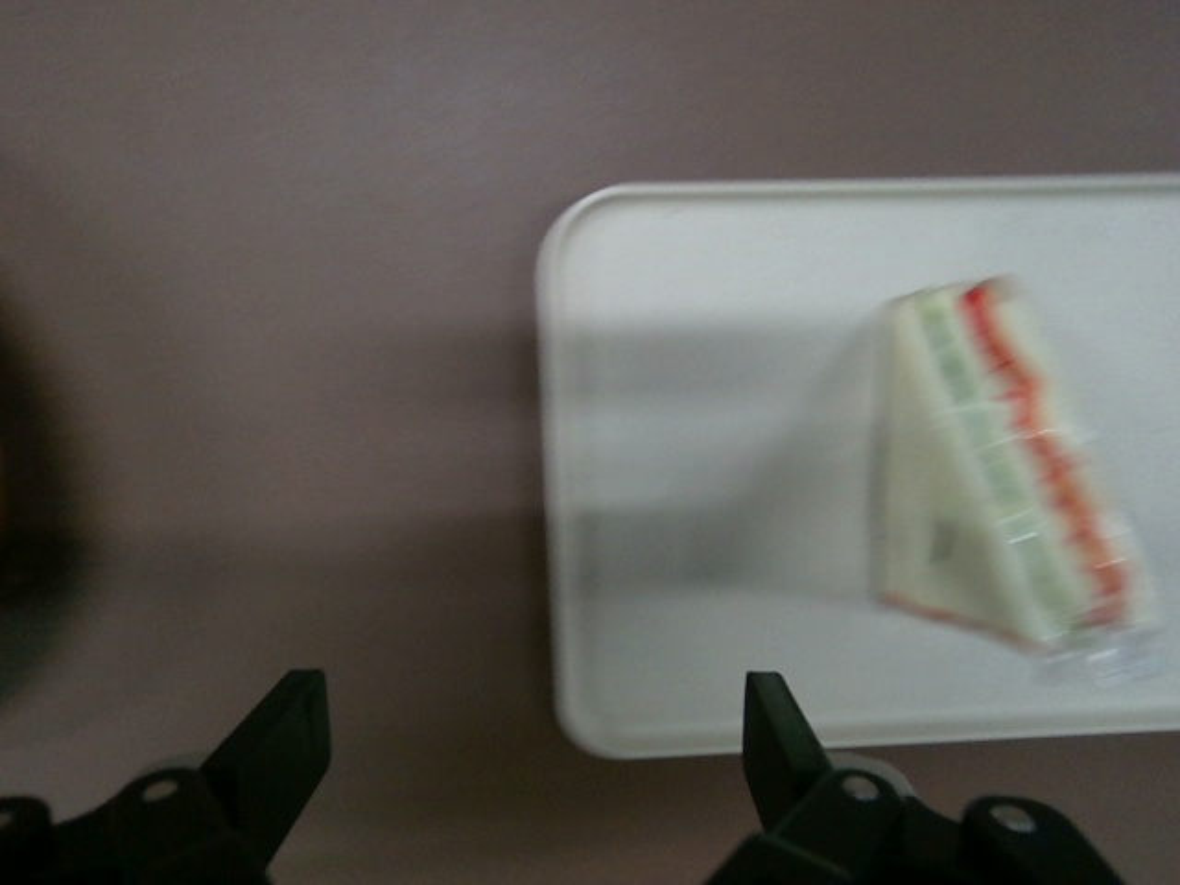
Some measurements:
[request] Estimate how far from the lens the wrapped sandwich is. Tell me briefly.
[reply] From the lens, the wrapped sandwich is about 25.2 cm away.
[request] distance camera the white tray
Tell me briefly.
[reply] From the viewpoint of this photo, the white tray is 30.5 cm away.
